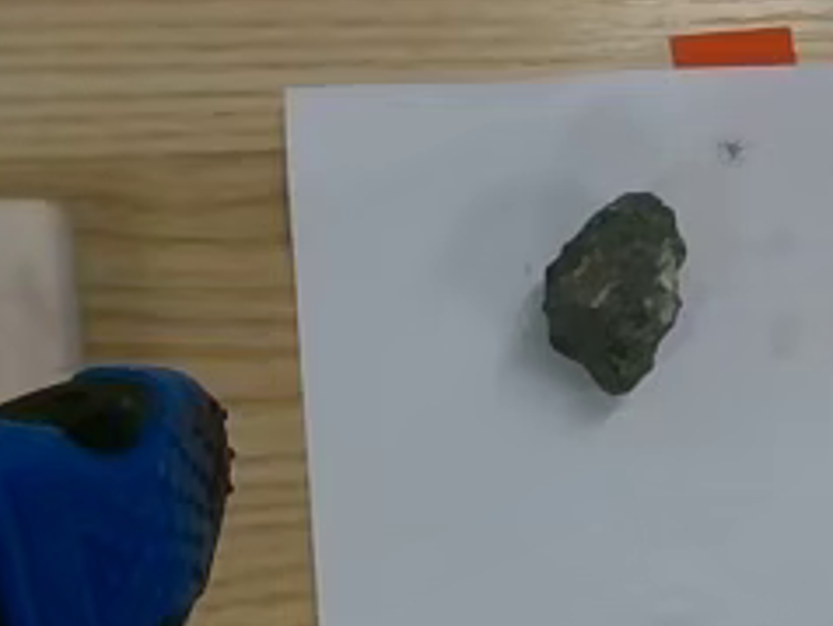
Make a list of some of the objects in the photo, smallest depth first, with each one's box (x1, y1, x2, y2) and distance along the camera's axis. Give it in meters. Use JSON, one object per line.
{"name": "dark gray rock", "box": [542, 192, 686, 395], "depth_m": 0.197}
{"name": "orange tape strip", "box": [672, 28, 798, 70], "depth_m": 0.221}

